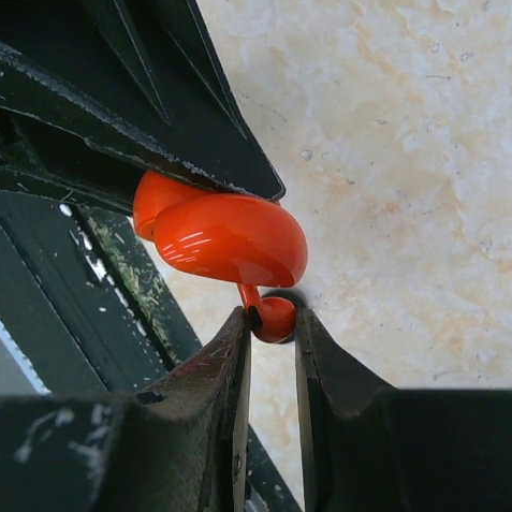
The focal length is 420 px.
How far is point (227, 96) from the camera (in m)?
0.128
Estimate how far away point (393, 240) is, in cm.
36.2
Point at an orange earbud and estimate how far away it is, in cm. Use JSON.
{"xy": [244, 240], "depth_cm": 10.6}
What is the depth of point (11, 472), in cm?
3.0
